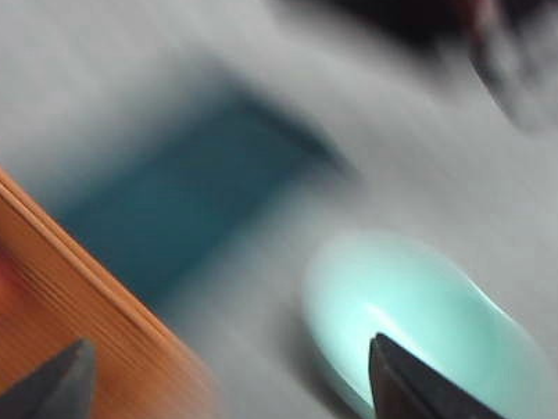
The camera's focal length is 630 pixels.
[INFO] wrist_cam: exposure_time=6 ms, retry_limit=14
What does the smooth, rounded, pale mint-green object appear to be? A bowl
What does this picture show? A motion-blurred view past dark gripper fingers shows a mint-green bowl, a dark teal rectangular item and an orange-brown object with a raised edge on a grey surface.
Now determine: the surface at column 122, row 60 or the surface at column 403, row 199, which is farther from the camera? surface at column 122, row 60
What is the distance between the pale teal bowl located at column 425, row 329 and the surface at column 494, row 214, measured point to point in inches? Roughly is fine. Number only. 7
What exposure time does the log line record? The log line records an exposure time of 6 ms.
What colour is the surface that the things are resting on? Grey
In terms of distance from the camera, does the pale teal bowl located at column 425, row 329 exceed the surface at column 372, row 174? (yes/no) No.
